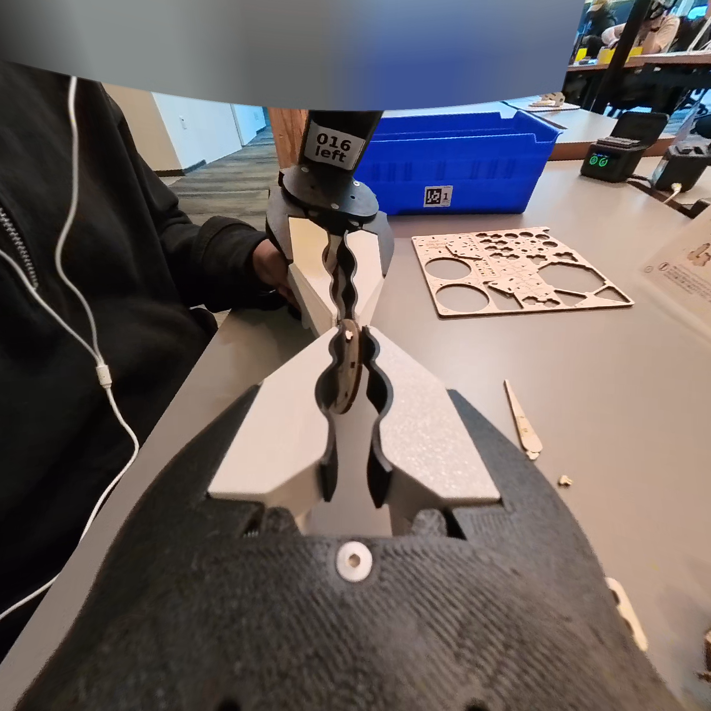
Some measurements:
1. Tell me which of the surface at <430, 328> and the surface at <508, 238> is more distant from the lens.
surface at <508, 238>
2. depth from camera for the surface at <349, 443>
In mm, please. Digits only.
202
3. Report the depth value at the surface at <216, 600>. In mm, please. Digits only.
45
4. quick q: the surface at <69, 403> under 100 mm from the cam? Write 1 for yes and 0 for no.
0
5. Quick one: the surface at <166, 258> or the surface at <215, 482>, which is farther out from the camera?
surface at <166, 258>
